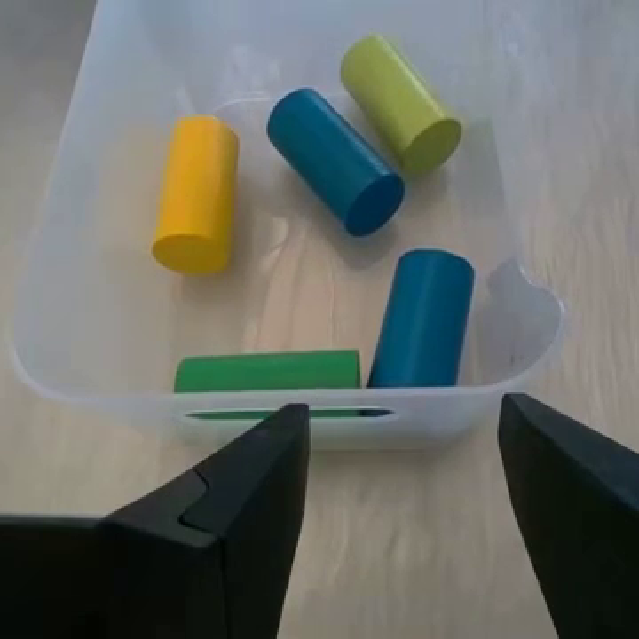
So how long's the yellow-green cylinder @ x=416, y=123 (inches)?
2.5 inches
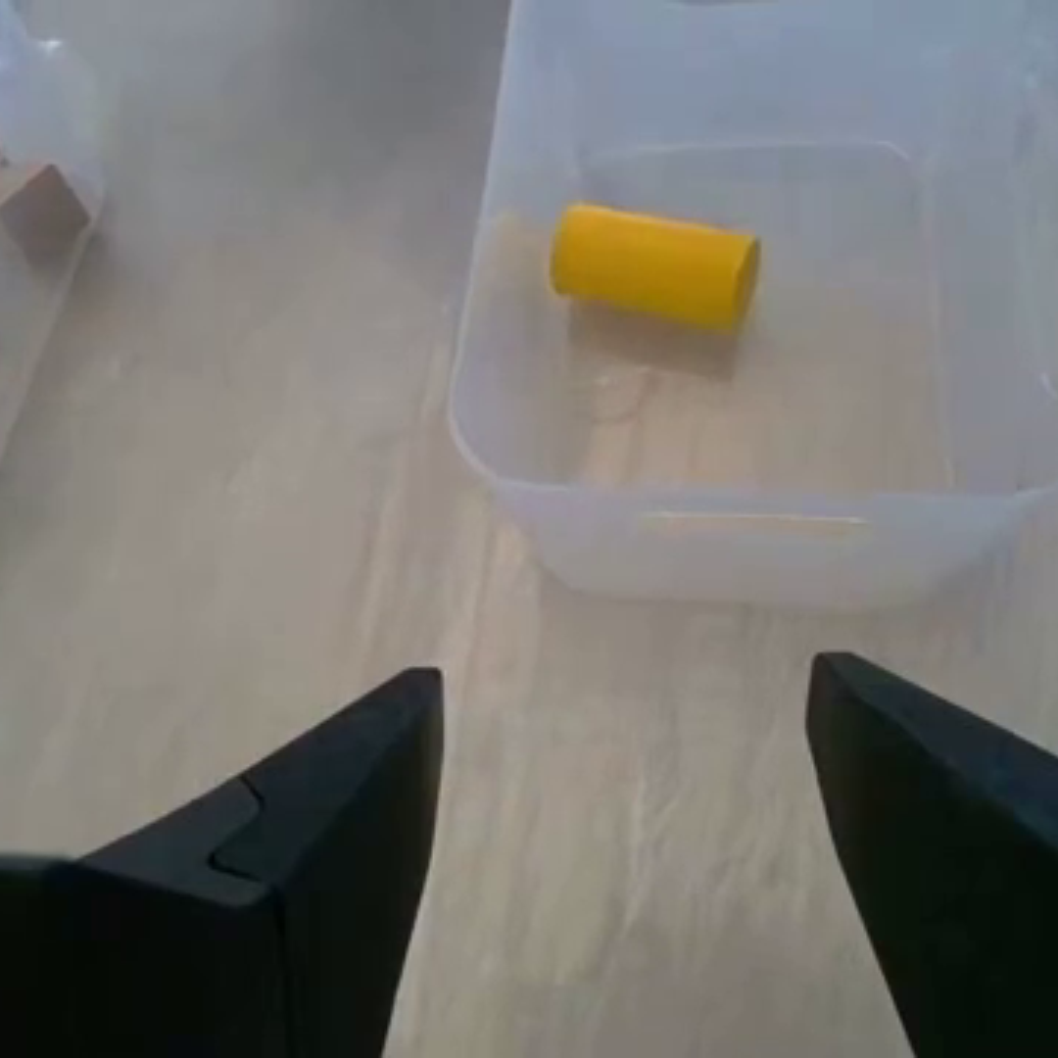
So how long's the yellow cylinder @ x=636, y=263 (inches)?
2.5 inches
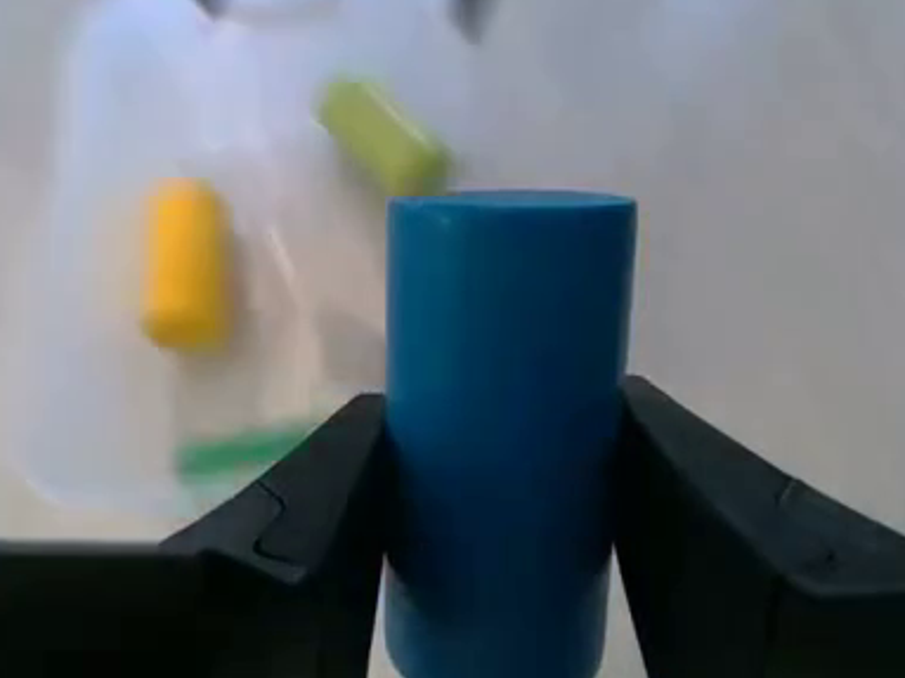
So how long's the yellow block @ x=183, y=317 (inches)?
2.6 inches
